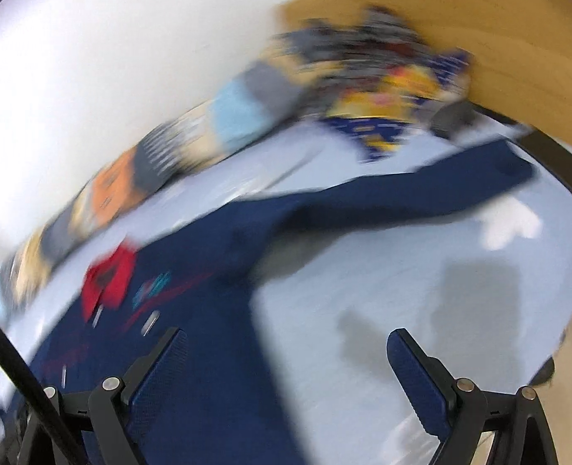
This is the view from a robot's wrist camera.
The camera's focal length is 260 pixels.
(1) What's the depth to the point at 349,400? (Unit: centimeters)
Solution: 18.4 centimeters
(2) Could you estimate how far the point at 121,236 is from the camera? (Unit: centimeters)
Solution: 63.3 centimeters
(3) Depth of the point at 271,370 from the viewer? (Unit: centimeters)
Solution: 22.7 centimeters
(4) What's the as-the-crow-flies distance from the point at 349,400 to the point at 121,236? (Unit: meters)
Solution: 0.711 meters
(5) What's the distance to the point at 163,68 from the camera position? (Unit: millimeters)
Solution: 901 millimeters
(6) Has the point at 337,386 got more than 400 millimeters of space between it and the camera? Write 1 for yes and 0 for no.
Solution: 0
